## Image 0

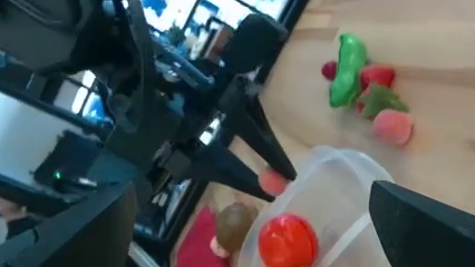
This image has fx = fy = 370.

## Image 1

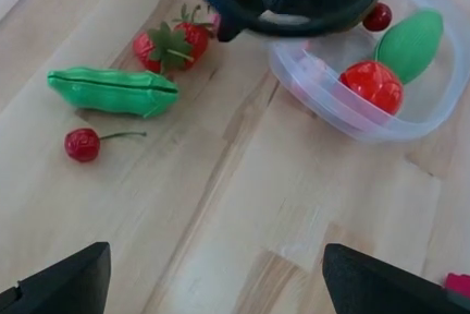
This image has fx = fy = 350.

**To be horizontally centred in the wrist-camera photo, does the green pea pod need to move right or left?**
right

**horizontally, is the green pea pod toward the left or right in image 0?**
right

